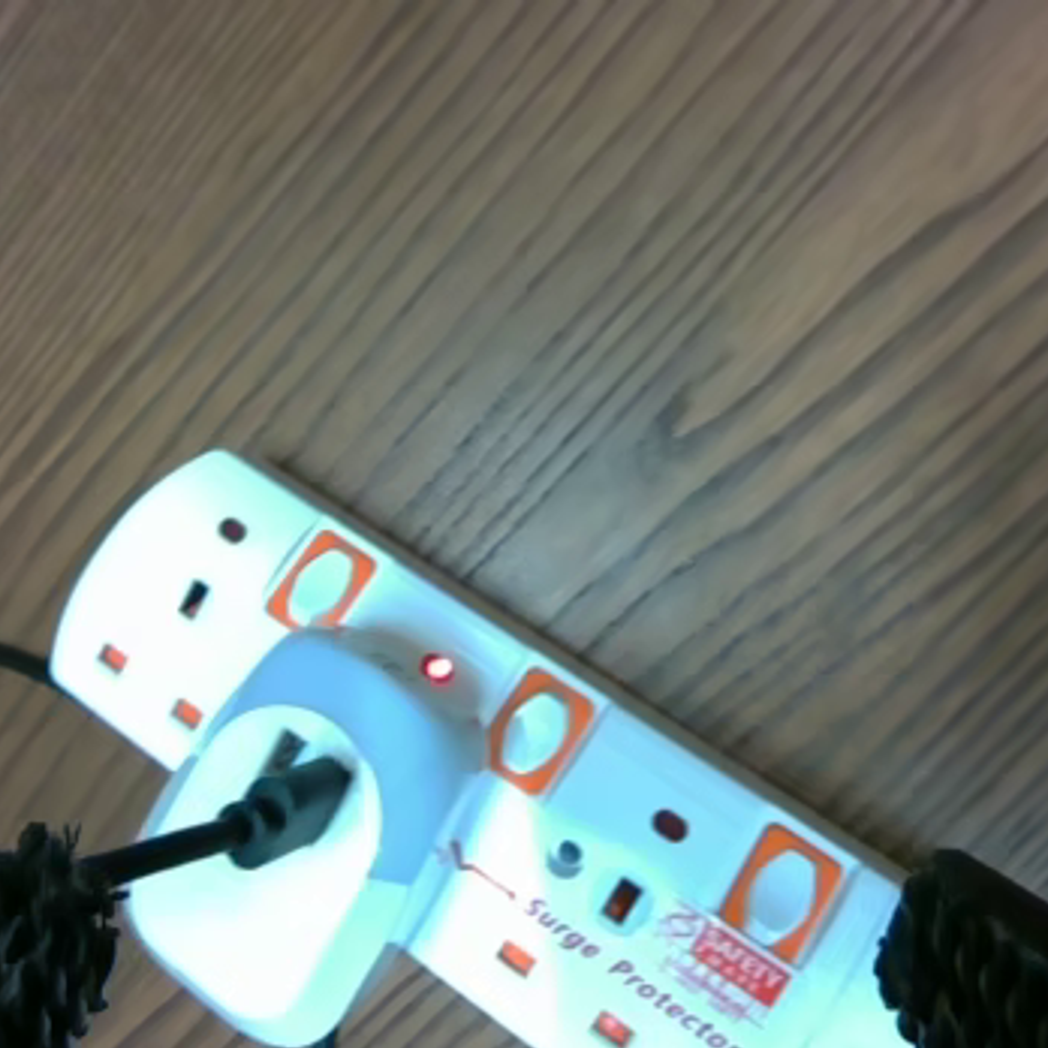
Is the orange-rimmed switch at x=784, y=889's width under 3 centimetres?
Yes.
